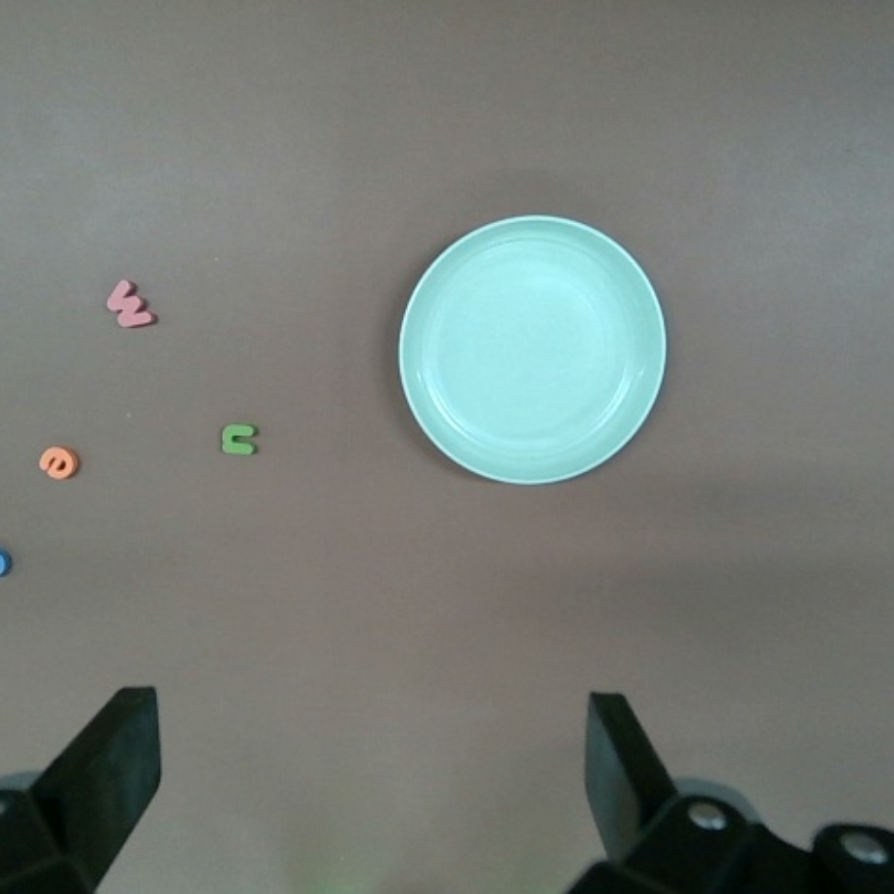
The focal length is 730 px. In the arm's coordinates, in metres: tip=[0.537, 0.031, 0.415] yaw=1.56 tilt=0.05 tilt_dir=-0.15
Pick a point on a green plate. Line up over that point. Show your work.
Green plate: pixel (532, 349)
Going straight down, the gripper lands at: (411, 433)
Gap right in the picture ≈ 0.094 m
Gap up in the picture ≈ 0.064 m
Picture right, in the arm's axes = (cos(yaw), sin(yaw)) = (cos(1.56), sin(1.56)) = (0.011, 1.000)
Picture up, in the arm's axes = (-sin(yaw), cos(yaw)) = (-1.000, 0.011)
Move = gap right * picture right + gap up * picture up = 0.094 * (0.011, 1.000) + 0.064 * (-1.000, 0.011) = (-0.063, 0.095) m
Goal = tip + move = (0.537, 0.031) + (-0.063, 0.095) = (0.474, 0.126) m
Length of the move = sqrt((-0.063)^2 + 0.095^2) = 0.114 m
Lined up to begin with (within 0.02 m)? 0.114 >= 0.02, so no
